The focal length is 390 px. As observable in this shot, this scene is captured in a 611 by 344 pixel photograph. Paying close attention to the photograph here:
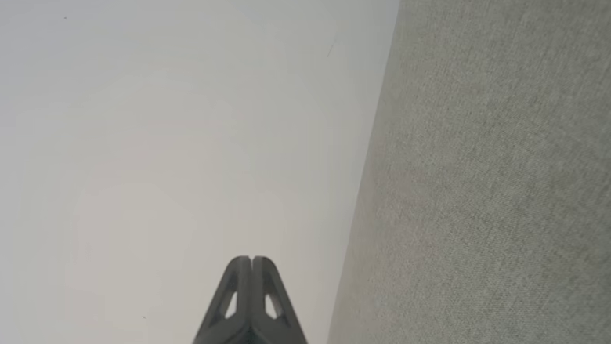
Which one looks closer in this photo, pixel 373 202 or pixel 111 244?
pixel 373 202

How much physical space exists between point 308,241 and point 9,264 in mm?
472

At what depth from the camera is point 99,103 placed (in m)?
0.486

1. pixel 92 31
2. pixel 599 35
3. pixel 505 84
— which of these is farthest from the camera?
pixel 92 31

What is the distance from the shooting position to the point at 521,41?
0.602ft

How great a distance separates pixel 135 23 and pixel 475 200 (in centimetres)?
44.5

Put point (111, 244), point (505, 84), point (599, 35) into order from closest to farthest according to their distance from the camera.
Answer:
point (599, 35)
point (505, 84)
point (111, 244)

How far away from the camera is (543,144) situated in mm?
168

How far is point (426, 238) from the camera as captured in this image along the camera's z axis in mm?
251

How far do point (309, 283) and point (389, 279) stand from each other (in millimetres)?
366

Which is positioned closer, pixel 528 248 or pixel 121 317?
pixel 528 248

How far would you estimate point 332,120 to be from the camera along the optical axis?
22.79 inches

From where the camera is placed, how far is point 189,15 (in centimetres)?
48.8

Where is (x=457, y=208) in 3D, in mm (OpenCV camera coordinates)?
(81, 20, 221)

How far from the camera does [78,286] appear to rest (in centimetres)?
56.5

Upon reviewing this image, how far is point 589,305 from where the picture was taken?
144 mm

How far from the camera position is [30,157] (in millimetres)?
488

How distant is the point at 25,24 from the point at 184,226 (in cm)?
33.6

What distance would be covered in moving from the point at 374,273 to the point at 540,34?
0.216 meters

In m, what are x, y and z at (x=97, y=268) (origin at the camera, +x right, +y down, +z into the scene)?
(-0.331, 0.154, 0.566)

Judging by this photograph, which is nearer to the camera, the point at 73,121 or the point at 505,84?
the point at 505,84

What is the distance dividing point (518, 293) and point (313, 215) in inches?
17.61

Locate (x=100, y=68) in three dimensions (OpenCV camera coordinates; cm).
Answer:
(-26.3, -13.4, 47.3)
